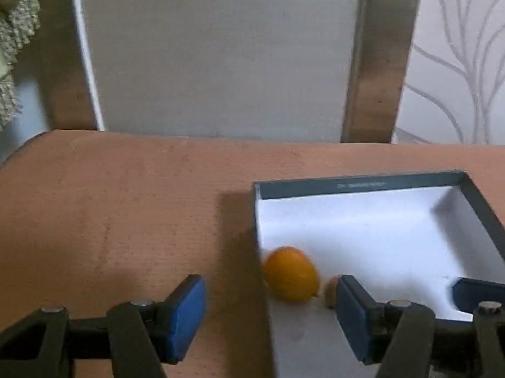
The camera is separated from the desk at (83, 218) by 12 inches.
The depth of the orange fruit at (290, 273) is 10 inches.
